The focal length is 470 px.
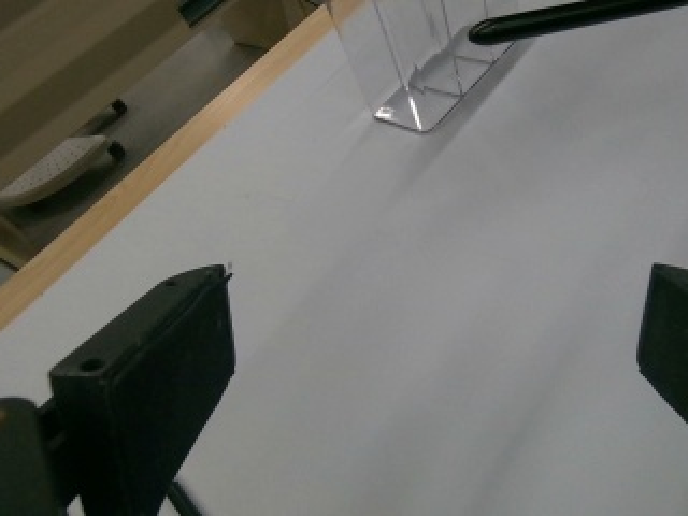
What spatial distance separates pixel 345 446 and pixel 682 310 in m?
0.173

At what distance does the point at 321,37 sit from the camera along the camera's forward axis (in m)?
0.516

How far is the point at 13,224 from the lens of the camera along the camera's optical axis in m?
1.746

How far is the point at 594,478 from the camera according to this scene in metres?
0.173

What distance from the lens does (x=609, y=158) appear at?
0.256 metres

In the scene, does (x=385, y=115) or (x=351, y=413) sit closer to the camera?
(x=351, y=413)

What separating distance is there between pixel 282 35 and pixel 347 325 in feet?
5.597

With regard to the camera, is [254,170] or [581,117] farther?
[254,170]

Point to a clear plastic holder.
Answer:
(426,65)

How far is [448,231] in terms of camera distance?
271 millimetres

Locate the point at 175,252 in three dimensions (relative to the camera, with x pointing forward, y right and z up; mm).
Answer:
(355, -123, 4)

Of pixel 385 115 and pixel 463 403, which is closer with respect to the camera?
pixel 463 403

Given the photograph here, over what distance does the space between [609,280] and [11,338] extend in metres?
0.405

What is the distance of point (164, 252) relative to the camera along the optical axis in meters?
0.360

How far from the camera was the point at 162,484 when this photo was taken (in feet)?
0.241

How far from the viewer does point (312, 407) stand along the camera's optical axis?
23.9 cm

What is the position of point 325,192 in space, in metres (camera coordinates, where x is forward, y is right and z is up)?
(0.330, -0.012, 0.046)

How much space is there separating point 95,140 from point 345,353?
5.816ft
